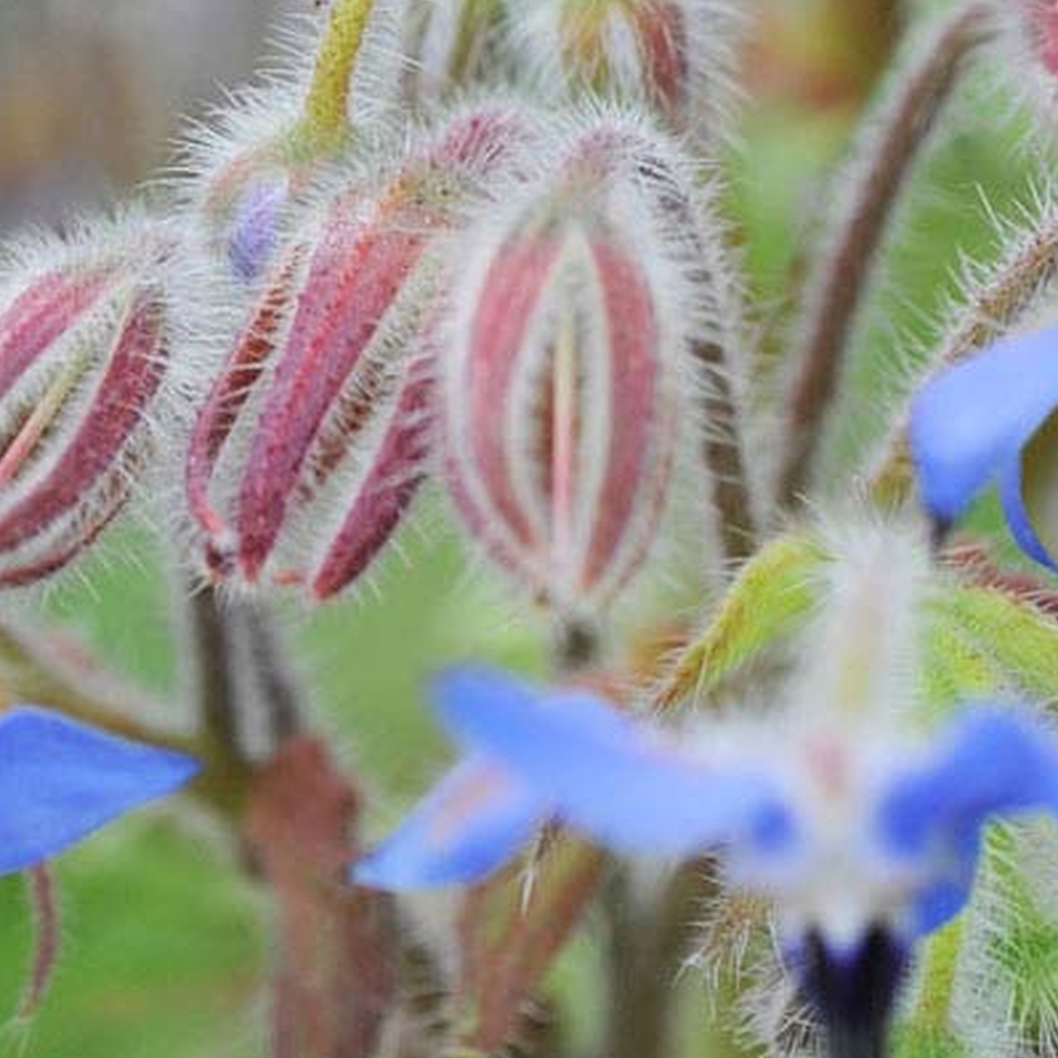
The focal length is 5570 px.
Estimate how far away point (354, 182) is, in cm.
14.7
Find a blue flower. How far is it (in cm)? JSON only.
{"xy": [867, 838], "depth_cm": 12.8}
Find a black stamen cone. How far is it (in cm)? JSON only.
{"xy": [854, 1016], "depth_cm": 13.2}
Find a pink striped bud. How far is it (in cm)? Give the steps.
Pixel: (338, 368)
Opposite edges: (243, 580), (466, 112)
Apparent size = √((466 - 243)² + (580 - 112)²) = 518 px
True size ≈ 1.3 cm
Depth = focal length · true size / apparent size = 5570 · 1.3 / 518 = 14.0 cm
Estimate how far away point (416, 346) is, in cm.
14.4
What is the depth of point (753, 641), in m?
0.142
